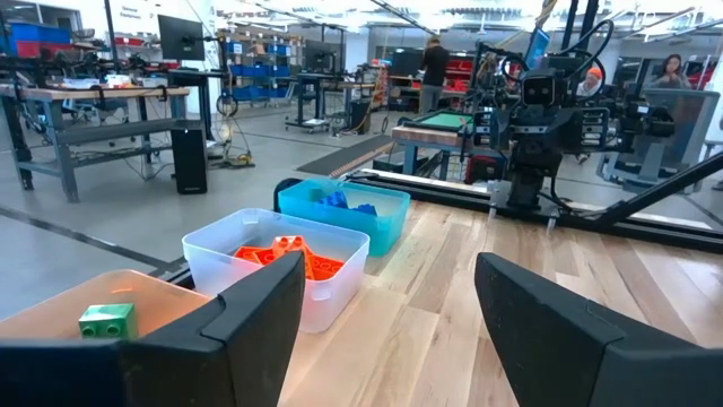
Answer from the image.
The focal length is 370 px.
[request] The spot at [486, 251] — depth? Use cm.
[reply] Roughly 56.3 centimeters.
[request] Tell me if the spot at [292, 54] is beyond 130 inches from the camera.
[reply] Yes.
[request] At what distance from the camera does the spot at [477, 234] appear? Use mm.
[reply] Roughly 623 millimeters.
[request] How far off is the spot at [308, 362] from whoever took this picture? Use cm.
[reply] Roughly 32.7 centimeters.
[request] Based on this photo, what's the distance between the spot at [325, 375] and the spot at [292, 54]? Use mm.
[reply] Roughly 5449 millimeters.
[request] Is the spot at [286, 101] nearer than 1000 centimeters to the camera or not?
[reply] Yes.
